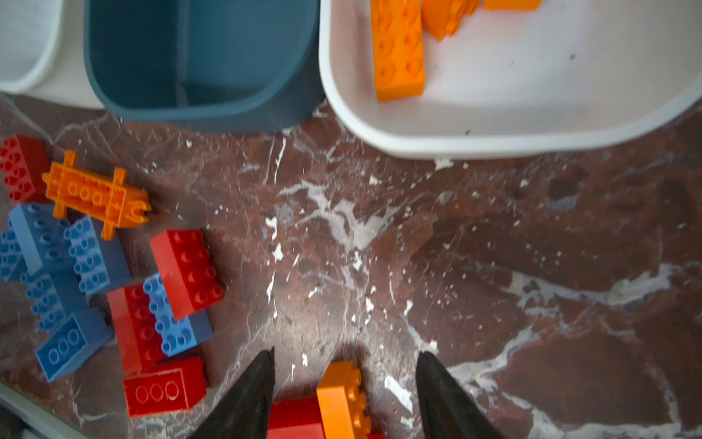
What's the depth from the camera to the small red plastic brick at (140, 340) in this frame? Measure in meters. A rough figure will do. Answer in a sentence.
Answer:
From the viewpoint of this photo, the small red plastic brick at (140, 340) is 0.20 m away.
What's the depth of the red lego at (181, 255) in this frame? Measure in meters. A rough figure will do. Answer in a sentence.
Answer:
From the viewpoint of this photo, the red lego at (181, 255) is 0.19 m away.
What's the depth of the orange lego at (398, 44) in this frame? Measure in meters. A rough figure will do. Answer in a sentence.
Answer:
From the viewpoint of this photo, the orange lego at (398, 44) is 0.16 m away.
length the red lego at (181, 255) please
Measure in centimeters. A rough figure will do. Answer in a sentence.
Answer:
The maximum extent of the red lego at (181, 255) is roughly 6 cm.
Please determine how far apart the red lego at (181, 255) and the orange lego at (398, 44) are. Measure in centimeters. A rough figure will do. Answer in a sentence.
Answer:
The Euclidean distance from the red lego at (181, 255) to the orange lego at (398, 44) measures 21 cm.
